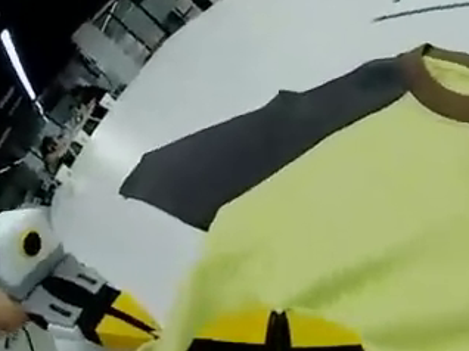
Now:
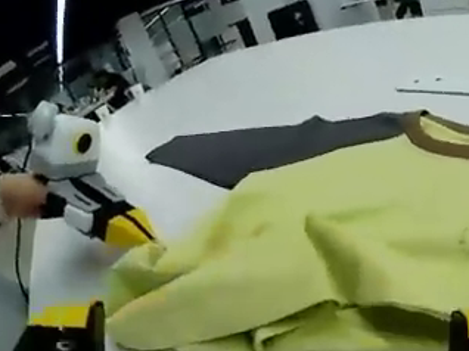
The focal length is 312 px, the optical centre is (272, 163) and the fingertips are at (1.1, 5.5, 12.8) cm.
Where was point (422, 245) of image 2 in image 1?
out of view
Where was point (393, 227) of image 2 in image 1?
[436, 292]
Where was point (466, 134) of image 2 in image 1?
out of view
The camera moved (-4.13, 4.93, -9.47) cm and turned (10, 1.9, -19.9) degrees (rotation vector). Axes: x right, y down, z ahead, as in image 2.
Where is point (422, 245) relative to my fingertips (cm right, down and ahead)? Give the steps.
In image 1: out of view, so can't triangulate
Depth ≈ 17.6 cm
Right of the camera ≈ 9.5 cm
Down from the camera ≈ 5.2 cm
From the fingertips = (right, down, depth) - fingertips = (9.5, 5.2, 17.6) - (1.1, 5.5, 12.8) = (8.4, -0.3, 4.8) cm
Is that point where the fingertips would close? no
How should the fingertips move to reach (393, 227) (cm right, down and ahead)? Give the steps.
In image 1: (436, 292)
Lens distortion: too large to triangulate
Depth ≈ 19.8 cm
Right of the camera ≈ 8.2 cm
Down from the camera ≈ 4.4 cm
From the fingertips = (right, down, depth) - fingertips = (8.2, 4.4, 19.8) - (1.1, 5.5, 12.8) = (7.1, -1.1, 7.0) cm
Is that point where the fingertips would close? no
